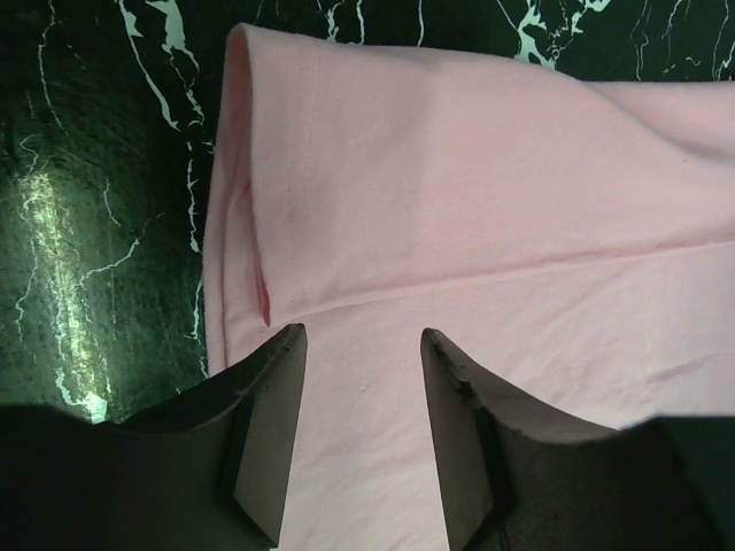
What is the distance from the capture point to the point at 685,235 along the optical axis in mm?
304

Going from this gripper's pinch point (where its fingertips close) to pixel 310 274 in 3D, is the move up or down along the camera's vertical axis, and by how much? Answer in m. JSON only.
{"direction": "up", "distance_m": 0.021}

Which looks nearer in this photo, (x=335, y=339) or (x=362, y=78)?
(x=362, y=78)

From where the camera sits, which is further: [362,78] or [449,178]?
[449,178]

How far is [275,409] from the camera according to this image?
0.103 metres

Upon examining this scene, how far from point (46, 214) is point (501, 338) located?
22.8 centimetres

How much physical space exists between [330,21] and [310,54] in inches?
1.07

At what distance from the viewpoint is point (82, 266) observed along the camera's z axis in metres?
0.162

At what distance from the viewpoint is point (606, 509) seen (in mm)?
44

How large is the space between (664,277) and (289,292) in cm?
27.2

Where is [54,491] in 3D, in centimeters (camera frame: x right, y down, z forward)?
(-2.6, 1.7, 3.6)

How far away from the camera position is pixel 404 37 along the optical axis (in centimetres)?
18.1

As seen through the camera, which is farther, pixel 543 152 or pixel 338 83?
pixel 543 152

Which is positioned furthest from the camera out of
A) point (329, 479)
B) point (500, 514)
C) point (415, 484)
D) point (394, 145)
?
point (415, 484)

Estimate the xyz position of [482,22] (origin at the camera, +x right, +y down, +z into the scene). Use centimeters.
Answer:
(4.9, -11.2, 19.2)

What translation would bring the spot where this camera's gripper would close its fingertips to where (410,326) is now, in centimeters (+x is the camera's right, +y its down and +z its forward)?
(2.3, 0.5, 8.5)

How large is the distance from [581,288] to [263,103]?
0.223 metres

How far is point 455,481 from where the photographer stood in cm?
10.0

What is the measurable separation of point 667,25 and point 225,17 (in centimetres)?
22.9

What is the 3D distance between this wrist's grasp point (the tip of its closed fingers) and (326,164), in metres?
0.073

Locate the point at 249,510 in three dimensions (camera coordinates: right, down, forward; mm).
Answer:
(-22, 43, 82)

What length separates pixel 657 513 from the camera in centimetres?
3.7

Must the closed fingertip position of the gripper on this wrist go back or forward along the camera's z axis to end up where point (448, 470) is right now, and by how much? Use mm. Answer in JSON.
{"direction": "back", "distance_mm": 42}

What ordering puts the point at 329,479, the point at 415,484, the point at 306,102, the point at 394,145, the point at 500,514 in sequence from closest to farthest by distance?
the point at 500,514
the point at 306,102
the point at 394,145
the point at 329,479
the point at 415,484

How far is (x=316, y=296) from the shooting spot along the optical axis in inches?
7.92

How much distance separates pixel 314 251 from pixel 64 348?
0.103 meters

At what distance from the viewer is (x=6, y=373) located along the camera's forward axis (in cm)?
16.4
